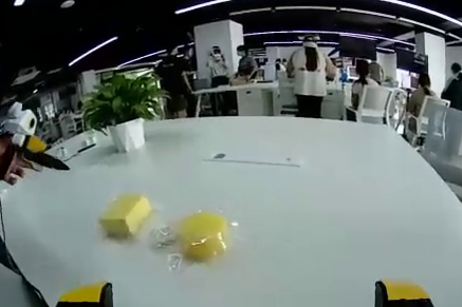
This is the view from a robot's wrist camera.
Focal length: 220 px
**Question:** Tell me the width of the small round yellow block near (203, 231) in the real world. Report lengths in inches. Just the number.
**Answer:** 2.9

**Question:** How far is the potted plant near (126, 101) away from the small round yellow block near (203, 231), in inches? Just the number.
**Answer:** 27.1

